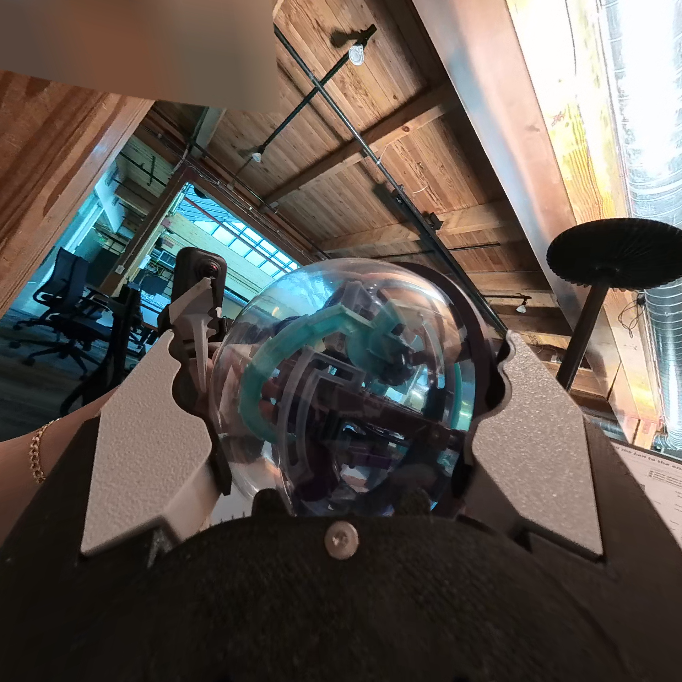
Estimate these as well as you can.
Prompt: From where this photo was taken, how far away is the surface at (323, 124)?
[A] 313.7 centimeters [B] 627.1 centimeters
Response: A

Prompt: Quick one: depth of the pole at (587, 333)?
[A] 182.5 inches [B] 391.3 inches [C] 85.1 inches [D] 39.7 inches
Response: D

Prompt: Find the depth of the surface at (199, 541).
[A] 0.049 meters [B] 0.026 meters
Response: A

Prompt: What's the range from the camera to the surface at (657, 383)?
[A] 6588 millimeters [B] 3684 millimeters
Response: B

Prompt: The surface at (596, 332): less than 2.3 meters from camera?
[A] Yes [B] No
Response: B

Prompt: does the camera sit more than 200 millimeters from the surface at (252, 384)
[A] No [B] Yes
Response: A

